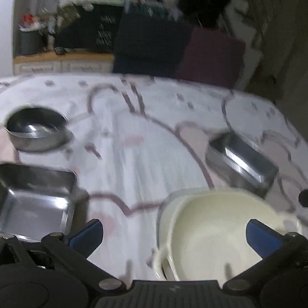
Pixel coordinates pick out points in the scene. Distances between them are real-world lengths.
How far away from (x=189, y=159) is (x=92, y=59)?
183.9 centimetres

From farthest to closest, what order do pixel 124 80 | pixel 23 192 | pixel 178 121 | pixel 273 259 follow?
pixel 124 80 > pixel 178 121 > pixel 23 192 > pixel 273 259

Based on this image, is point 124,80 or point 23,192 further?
point 124,80

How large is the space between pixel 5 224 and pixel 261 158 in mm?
459

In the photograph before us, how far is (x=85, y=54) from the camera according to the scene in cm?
187.3

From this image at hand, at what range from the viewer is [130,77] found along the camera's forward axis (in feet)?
1.910

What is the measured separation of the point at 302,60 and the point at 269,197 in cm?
289.6

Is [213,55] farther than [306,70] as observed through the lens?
No

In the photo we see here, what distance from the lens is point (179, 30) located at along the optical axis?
1.022 meters

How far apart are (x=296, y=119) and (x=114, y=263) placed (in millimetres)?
3010

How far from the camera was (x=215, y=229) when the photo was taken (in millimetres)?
270

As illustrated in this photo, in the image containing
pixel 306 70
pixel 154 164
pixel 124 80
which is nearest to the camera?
pixel 154 164

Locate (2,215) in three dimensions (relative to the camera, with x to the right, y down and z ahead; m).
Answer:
(-0.213, 0.079, 0.239)

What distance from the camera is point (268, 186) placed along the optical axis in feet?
1.204

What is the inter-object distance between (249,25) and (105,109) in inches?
85.62

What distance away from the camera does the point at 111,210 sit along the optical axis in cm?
29.0

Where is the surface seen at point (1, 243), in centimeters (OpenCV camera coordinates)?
(-7.1, 3.8, 7.5)

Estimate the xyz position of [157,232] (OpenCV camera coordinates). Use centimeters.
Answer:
(0.3, 10.6, 28.1)

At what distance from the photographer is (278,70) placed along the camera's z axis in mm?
2667

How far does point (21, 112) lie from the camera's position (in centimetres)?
33.8

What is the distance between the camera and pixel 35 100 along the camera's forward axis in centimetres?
43.0

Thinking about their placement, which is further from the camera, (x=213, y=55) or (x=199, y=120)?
(x=213, y=55)

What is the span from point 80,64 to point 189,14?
110.2 cm
